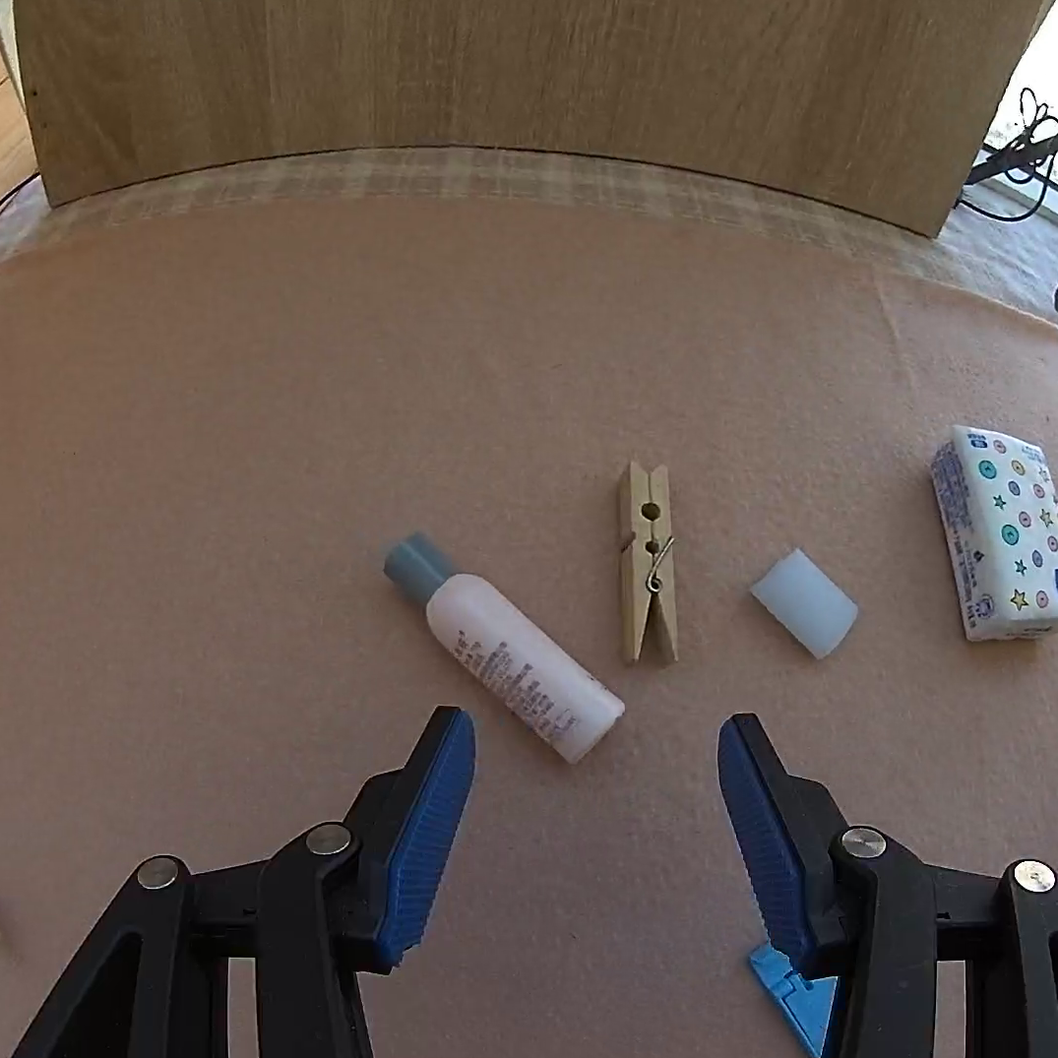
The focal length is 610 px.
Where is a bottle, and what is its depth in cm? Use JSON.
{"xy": [503, 649], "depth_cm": 14.3}
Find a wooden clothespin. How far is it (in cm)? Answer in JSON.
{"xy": [645, 493], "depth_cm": 17.4}
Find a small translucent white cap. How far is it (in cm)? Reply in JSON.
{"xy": [798, 595], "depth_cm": 16.9}
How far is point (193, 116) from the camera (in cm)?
19.7
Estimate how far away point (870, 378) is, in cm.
22.5
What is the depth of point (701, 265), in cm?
23.4
